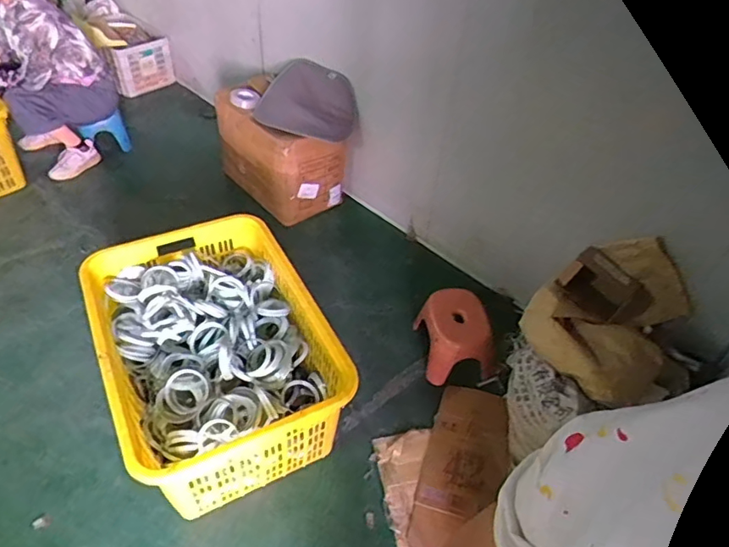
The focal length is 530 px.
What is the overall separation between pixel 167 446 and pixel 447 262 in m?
1.113

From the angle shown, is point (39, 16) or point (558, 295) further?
point (39, 16)

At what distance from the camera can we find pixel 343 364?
1.342m

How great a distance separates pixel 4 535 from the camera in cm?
134.1

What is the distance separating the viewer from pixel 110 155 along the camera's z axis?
2322 mm

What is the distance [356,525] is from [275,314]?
0.618 meters

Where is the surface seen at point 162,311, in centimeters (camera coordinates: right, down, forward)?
(-57.3, 10.7, 149.8)

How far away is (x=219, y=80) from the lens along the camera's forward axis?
2403 mm

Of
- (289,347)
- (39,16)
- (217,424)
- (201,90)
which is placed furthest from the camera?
(201,90)

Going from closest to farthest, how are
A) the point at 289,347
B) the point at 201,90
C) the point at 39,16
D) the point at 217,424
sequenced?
1. the point at 217,424
2. the point at 289,347
3. the point at 39,16
4. the point at 201,90

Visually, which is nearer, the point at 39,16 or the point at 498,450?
the point at 498,450

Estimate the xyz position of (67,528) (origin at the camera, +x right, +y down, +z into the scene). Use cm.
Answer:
(-76.6, 65.8, 136.4)

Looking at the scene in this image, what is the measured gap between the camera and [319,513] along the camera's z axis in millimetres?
1435

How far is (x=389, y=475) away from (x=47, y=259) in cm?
143.8

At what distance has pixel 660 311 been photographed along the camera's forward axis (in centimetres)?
147.0

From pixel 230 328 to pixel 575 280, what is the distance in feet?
3.171

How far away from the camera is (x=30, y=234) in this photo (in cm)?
196.7

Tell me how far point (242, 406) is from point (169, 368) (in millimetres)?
235

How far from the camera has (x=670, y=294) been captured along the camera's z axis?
145.4cm

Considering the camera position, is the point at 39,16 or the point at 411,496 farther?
the point at 39,16

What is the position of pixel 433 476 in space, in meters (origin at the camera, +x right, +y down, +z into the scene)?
(0.192, 0.569, 1.486)

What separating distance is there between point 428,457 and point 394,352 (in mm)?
363

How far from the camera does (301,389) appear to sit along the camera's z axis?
152.7 centimetres
